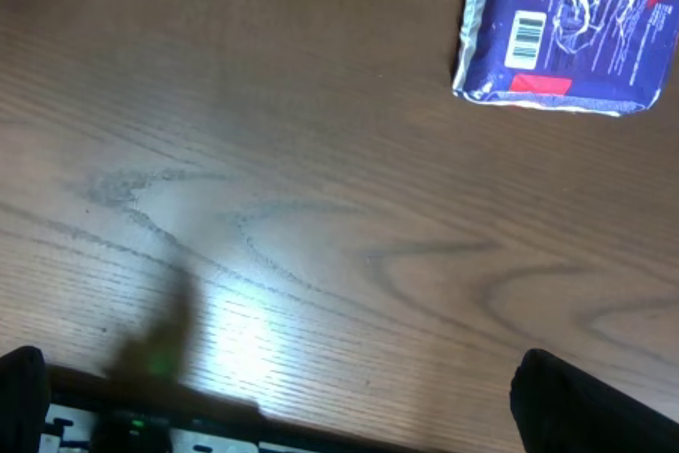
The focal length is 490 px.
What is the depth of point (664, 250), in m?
0.40
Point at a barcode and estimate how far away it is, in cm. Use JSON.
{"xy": [530, 20], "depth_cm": 29.1}
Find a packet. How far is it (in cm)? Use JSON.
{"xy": [577, 0], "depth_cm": 28.9}
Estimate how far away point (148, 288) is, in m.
0.38
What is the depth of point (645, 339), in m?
0.42
